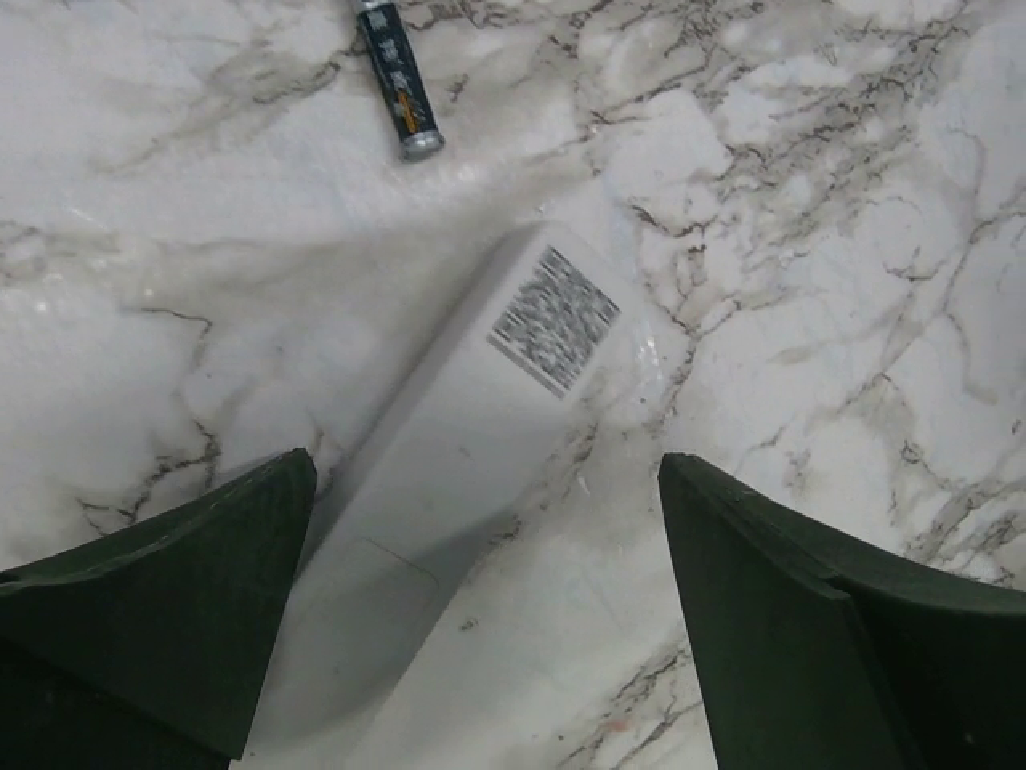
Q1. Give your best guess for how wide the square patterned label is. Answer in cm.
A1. It's about 2.5 centimeters across.

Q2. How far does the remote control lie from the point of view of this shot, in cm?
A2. That's 14.9 centimeters.

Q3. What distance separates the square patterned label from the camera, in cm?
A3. Maybe 15.3 centimeters.

